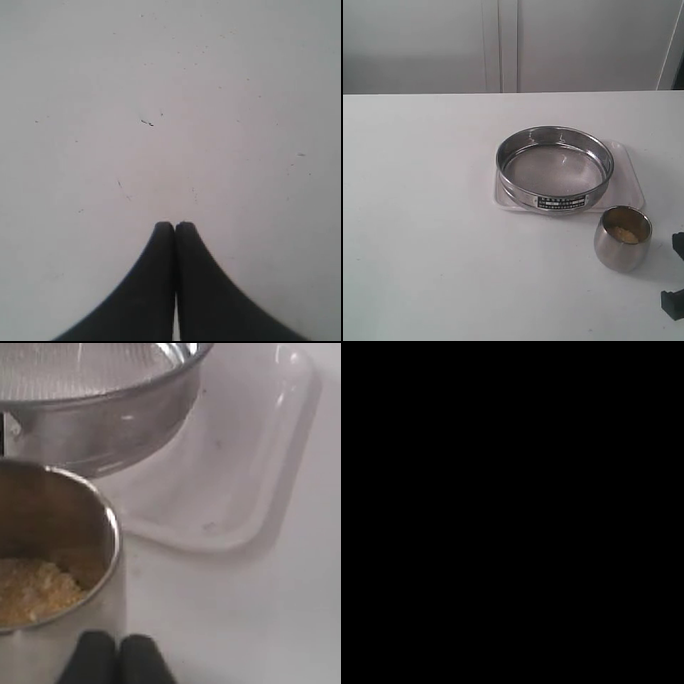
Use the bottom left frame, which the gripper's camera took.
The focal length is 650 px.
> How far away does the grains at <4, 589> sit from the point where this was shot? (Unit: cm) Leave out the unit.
22.4
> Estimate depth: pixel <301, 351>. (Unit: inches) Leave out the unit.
16.9
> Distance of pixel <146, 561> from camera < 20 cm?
no
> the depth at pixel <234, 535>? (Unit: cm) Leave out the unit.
30.3
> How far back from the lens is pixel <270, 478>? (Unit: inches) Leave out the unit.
13.3
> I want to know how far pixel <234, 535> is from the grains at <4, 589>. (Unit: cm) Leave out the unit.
11.9
